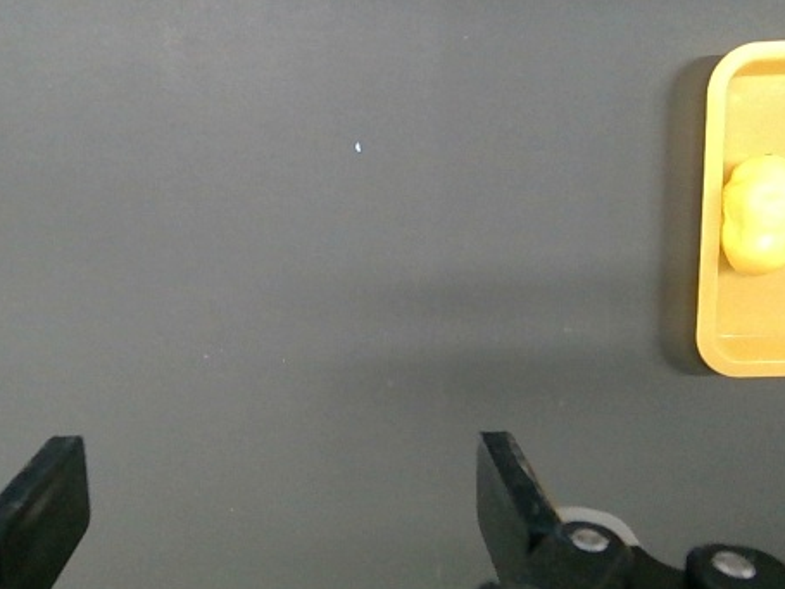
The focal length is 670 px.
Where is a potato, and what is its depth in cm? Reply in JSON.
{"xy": [766, 213], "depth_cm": 49.3}
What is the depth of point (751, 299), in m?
0.548
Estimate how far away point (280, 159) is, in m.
0.548
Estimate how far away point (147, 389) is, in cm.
58.1
